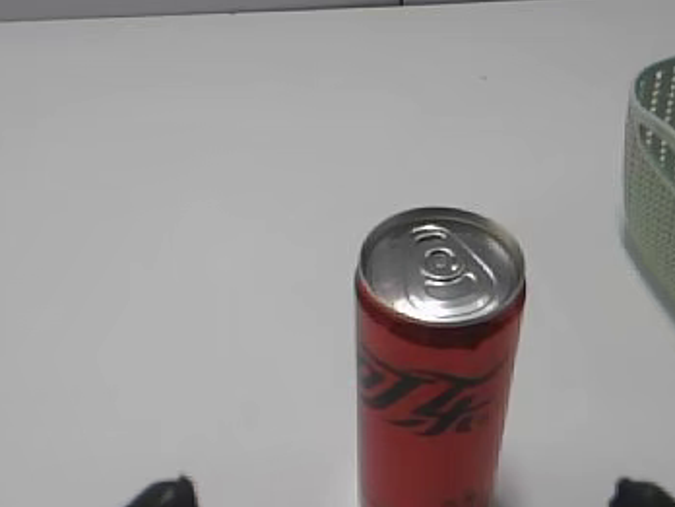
Q1. I want to know how far the spot at x=299, y=443 is from the camera. (in cm)
A1. approx. 44.5 cm

Q2. Give the depth of the spot at x=229, y=94 relative to the camera. (in cm)
A2. approx. 68.1 cm

Q3. Estimate the camera's range to the spot at x=664, y=276. (in cm)
A3. approx. 49.5 cm

Q4. Find the distance between the spot at x=61, y=214 and the camera. (in cm)
A4. approx. 58.0 cm

Q5. Does the spot at x=150, y=300 lie farther from the camera than the spot at x=513, y=482? Reply YES or NO.
A5. YES

Q6. how far away is the spot at x=175, y=290 from the camera in this shot
(in cm)
A6. approx. 52.7 cm

